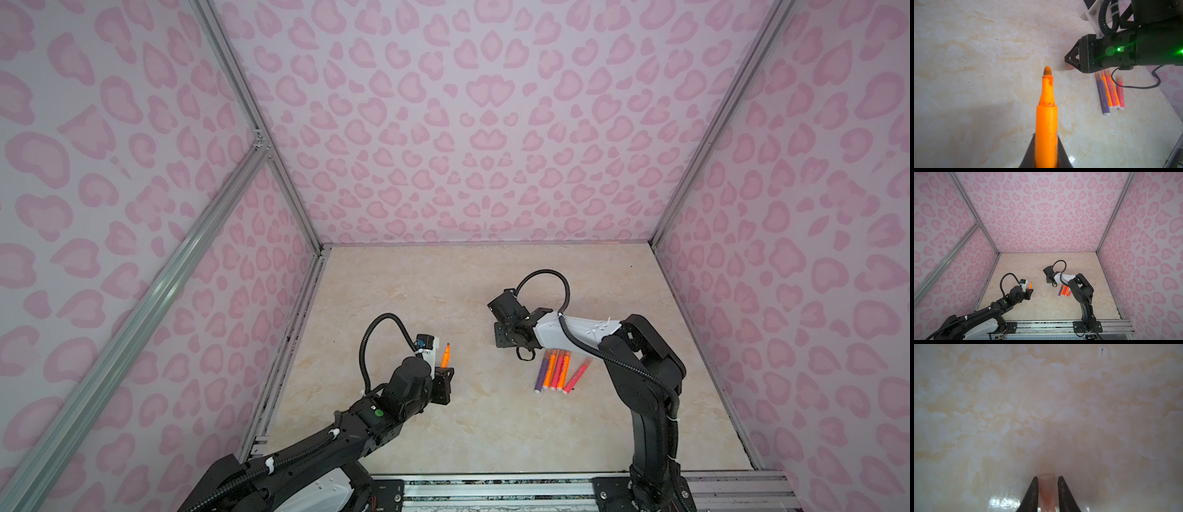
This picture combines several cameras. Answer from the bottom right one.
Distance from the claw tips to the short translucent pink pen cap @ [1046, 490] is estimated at 1.4cm.
